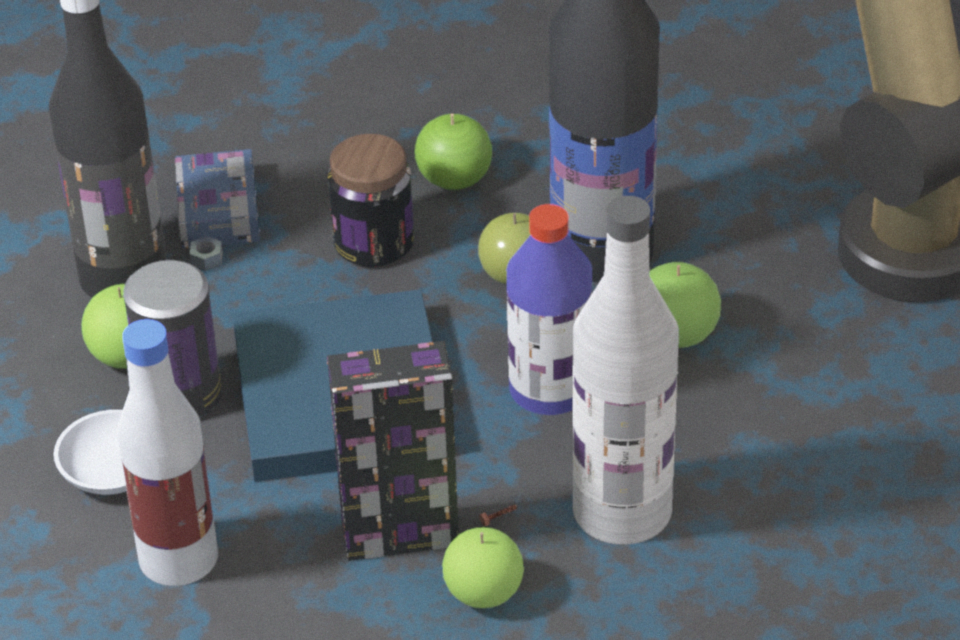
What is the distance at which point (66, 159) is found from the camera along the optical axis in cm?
208.1

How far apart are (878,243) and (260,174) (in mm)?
550

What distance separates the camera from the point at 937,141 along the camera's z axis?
2048 mm

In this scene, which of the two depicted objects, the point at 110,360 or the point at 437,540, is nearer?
the point at 437,540

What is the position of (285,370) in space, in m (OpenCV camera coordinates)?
(-0.156, 0.040, 2.073)

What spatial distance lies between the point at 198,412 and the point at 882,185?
582mm

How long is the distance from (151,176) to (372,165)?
18.2cm

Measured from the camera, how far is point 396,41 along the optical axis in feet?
7.991

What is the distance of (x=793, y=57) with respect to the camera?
2.403m

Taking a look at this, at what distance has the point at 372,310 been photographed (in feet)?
6.964

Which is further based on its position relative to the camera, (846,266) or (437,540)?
(846,266)

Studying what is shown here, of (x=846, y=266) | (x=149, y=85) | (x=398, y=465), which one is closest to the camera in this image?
(x=398, y=465)

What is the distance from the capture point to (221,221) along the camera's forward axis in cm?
220.9

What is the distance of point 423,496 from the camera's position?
1921 millimetres

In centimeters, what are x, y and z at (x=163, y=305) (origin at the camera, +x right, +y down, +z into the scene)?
(-24.4, -1.1, 199.1)

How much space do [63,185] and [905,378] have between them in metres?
0.703

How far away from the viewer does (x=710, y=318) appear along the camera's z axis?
208.7cm
